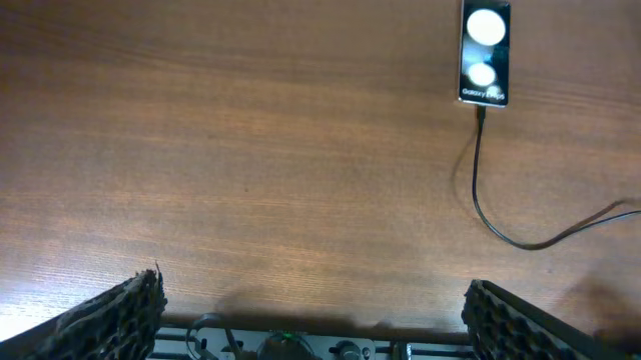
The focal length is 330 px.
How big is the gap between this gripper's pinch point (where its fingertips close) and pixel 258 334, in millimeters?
305

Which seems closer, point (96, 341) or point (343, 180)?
point (96, 341)

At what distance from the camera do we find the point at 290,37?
45.0 centimetres

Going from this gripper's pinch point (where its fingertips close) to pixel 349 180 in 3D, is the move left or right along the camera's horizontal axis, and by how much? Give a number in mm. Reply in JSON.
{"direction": "right", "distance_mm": 37}

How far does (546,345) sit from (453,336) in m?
0.38

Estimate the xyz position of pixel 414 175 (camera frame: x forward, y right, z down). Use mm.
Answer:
(429, 122, -7)

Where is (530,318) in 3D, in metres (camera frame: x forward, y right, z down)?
(0.074, 0.048, 0.032)

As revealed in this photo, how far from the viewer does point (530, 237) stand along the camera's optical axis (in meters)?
0.42

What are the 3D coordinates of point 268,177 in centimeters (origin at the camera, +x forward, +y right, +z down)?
(41.6, -6.7, -0.4)

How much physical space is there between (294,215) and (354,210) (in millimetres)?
75

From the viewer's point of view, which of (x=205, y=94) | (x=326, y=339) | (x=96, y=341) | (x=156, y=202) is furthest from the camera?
(x=205, y=94)

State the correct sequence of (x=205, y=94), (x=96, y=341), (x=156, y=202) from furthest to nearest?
(x=205, y=94), (x=156, y=202), (x=96, y=341)

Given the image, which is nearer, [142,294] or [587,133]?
[142,294]

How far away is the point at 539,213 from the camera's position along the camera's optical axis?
0.43 metres

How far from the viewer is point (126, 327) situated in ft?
0.27

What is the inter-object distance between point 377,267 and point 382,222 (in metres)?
0.06

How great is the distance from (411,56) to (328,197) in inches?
9.17

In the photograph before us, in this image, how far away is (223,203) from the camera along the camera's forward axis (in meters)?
0.41

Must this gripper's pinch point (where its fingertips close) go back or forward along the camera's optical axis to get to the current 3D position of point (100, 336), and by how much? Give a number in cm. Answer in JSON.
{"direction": "back", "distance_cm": 2.3}

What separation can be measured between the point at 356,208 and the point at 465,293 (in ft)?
0.57

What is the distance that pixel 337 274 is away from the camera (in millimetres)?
403

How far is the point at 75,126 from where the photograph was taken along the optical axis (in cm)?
41.2

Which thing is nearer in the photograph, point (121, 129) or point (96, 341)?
point (96, 341)

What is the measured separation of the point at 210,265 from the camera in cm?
39.5

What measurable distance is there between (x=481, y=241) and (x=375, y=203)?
0.483 feet

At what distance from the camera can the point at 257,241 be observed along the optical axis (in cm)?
40.3

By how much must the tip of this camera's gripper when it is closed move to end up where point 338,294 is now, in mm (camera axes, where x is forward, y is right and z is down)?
(304, 21, 106)
